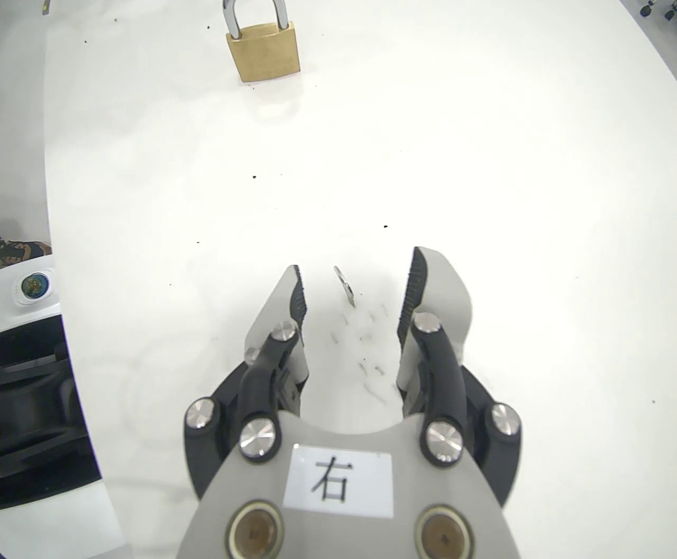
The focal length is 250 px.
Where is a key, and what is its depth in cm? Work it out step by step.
Location: (345, 286)
Opposite edges: (336, 265), (355, 306)
Size in pixels = √((355 − 336)² + (306 − 265)²) = 45 px
Actual size ≈ 2.8 cm
Depth = focal length × actual size / size in pixels = 250 × 2.8 / 45 = 15.6 cm
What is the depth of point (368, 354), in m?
0.151
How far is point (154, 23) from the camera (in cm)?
19.4
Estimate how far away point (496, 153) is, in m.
0.184
